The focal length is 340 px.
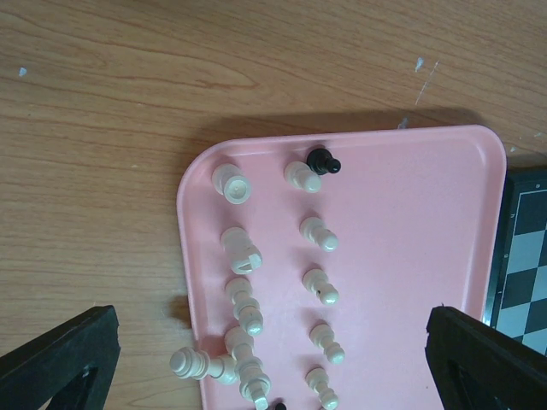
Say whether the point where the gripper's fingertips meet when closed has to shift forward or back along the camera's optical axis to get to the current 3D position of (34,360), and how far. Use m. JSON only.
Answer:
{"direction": "back", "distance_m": 0.032}

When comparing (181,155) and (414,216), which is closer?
(181,155)

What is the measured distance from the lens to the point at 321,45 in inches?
7.27

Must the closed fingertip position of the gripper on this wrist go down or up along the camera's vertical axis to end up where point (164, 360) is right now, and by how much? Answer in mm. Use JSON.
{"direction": "down", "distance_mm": 61}

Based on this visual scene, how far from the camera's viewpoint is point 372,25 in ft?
0.623

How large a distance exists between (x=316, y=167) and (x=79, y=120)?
0.409 feet

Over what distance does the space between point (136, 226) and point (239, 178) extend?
0.068 meters

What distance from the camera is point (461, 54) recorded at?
211mm

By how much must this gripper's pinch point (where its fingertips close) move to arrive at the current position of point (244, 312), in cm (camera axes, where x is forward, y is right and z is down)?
(8.1, -1.4, 2.1)

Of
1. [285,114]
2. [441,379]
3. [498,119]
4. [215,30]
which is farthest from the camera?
[498,119]

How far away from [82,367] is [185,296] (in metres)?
0.123

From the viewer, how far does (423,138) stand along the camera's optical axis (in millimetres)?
216

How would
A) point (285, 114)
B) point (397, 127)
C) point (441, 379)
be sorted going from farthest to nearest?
point (397, 127) > point (285, 114) > point (441, 379)

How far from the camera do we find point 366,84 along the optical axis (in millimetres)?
198

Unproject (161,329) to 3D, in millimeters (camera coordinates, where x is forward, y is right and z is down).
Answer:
(201, -66, 74)

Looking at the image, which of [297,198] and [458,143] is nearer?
[297,198]

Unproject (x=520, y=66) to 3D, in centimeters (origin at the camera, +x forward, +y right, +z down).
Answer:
(22.7, 17.1, -9.6)

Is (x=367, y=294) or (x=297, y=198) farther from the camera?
(x=367, y=294)

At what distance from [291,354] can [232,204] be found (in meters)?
0.117

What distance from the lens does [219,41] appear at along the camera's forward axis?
0.169 meters

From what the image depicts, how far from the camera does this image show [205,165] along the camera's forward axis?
0.178m

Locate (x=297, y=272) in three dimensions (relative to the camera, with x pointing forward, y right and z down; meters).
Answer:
(0.216, 0.018, 0.042)

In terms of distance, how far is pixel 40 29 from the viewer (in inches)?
5.80

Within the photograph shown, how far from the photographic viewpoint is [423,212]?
9.16 inches

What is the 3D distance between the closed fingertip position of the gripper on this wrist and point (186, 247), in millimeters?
96

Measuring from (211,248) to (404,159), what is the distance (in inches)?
5.33

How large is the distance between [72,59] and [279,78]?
3.98 inches
